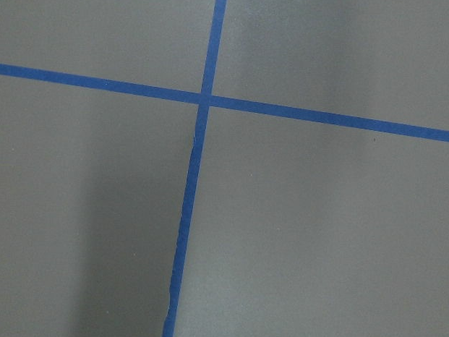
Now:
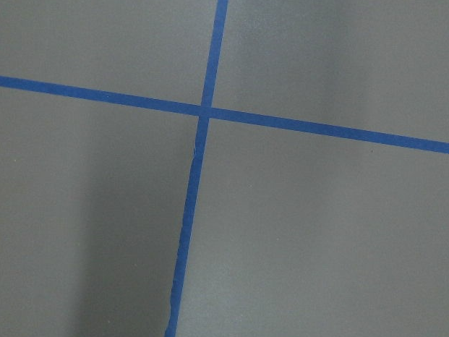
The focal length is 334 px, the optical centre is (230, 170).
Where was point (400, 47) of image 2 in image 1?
[404, 34]
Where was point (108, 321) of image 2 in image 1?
[107, 311]
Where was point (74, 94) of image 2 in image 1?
[73, 82]
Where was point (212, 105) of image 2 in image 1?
[212, 93]
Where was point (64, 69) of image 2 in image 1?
[63, 56]
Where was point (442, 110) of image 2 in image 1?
[447, 98]
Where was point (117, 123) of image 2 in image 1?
[116, 111]
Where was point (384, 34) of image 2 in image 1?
[387, 20]
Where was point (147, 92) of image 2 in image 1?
[146, 80]
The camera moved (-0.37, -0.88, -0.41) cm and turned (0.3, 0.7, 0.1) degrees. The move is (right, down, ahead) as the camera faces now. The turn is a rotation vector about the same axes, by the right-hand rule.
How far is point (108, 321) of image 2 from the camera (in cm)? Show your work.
Same point in image 1: (107, 311)
Lens distortion: small
Without the rotation = (107, 311) rotated by (-0.3, -0.7, -0.1) degrees = (102, 314)
Shift in y = 314 - 321 = -7 px, too small to triangulate
Depth by eye ≈ 31.5 cm
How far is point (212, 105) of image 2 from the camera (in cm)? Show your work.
Same point in image 1: (212, 93)
Lens distortion: small
Without the rotation = (212, 93) rotated by (-0.3, -0.7, -0.1) degrees = (208, 95)
Shift in y = 95 - 105 = -10 px
Pixels from centre = 95 - 170 = -75 px
Depth = (focal length × move down - pixels from centre × move ahead) / shift = (334 × (-0.88) - (-75) × (-0.41)) / (-10) = (-293.92 - 30.75) / (-10) = -324.67 / (-10) = 32.5 cm
